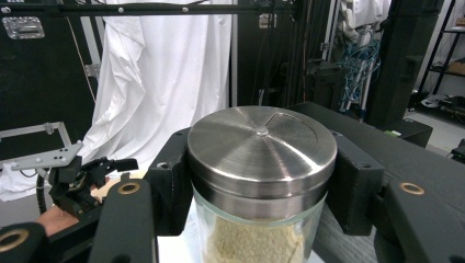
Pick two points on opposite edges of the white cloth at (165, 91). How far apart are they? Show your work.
True size ≈ 90.4 cm
Edge pixels: (97, 88), (227, 94)
Size in pixels = √((227 − 97)² + (94 − 88)²) = 130 px
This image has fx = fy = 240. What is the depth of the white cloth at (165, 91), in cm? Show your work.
Distance from the camera = focal length × true size ÷ size in pixels = 240 × 90.4 ÷ 130 = 166.9 cm
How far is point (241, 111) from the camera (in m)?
0.11
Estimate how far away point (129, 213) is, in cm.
5.7
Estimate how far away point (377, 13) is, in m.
2.26
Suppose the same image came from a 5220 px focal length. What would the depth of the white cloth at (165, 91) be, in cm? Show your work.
Distance from the camera = focal length × true size ÷ size in pixels = 5220 × 90.4 ÷ 130 = 3629.9 cm
